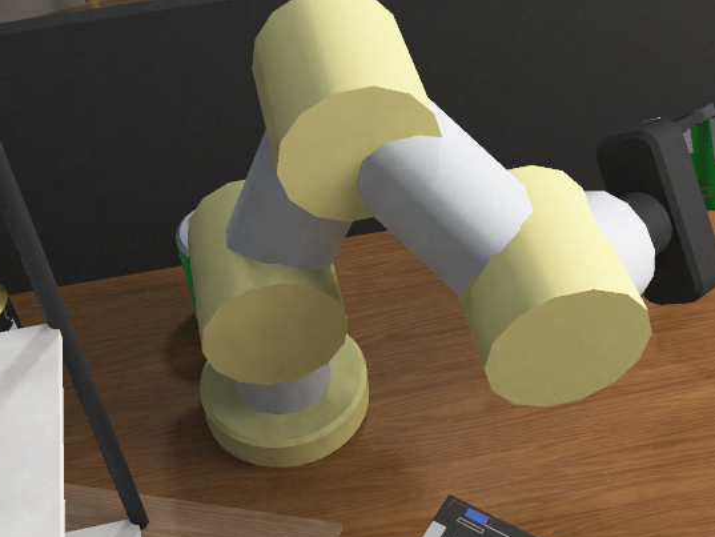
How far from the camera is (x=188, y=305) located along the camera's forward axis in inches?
39.32

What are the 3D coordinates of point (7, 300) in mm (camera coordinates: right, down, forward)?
(-271, 25, 838)

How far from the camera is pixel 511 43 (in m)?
1.089

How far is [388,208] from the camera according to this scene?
679 millimetres

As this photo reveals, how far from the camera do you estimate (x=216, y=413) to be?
86.5cm

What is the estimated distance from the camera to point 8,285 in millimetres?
1202

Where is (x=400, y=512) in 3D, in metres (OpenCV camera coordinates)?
(0.033, 0.187, 0.830)

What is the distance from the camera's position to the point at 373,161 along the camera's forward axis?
67.0 cm

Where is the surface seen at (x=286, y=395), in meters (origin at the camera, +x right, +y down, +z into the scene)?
(-0.055, 0.099, 0.844)

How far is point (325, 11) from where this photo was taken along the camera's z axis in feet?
2.276

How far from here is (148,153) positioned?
110.8 centimetres

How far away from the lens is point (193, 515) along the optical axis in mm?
839
